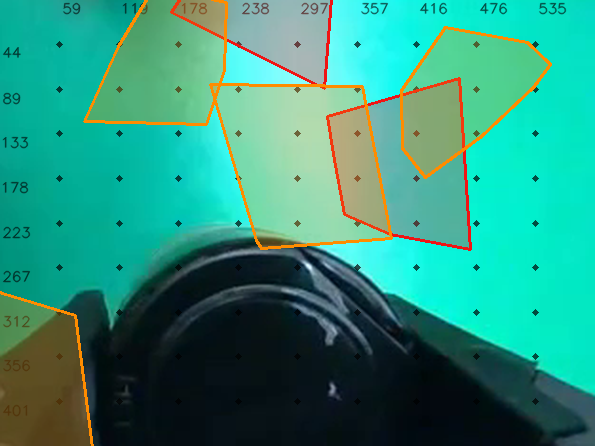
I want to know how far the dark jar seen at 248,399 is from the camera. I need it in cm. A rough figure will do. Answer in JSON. {"result_cm": 8}
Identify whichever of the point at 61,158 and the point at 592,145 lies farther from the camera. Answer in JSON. {"result": "point at 592,145"}
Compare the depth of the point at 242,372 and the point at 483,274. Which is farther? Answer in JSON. {"result": "point at 483,274"}
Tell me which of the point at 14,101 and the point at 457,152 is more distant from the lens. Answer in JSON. {"result": "point at 457,152"}
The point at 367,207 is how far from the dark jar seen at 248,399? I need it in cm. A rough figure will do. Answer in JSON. {"result_cm": 21}
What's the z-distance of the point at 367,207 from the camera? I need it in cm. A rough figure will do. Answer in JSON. {"result_cm": 28}
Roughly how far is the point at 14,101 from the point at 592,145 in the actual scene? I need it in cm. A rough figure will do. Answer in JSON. {"result_cm": 26}
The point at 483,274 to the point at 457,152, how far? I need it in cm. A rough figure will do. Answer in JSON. {"result_cm": 6}
